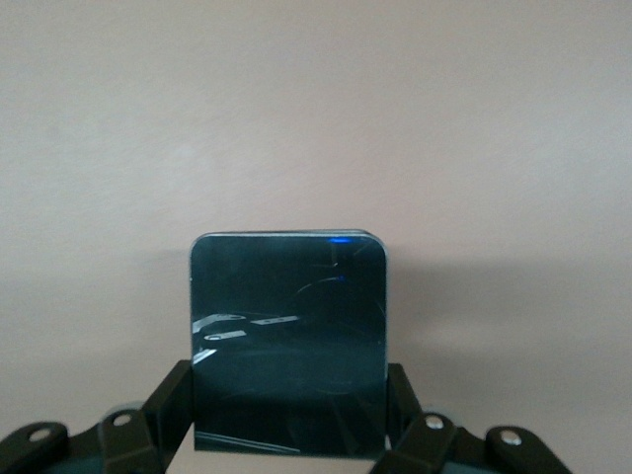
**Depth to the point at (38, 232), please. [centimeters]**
Approx. 20.5 cm

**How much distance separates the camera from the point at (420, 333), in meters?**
Approx. 0.212 m

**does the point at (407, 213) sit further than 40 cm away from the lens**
No

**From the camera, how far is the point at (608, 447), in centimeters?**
Approx. 21.6 cm

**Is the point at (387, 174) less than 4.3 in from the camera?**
No

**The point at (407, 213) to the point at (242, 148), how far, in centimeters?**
Approx. 9.7 cm

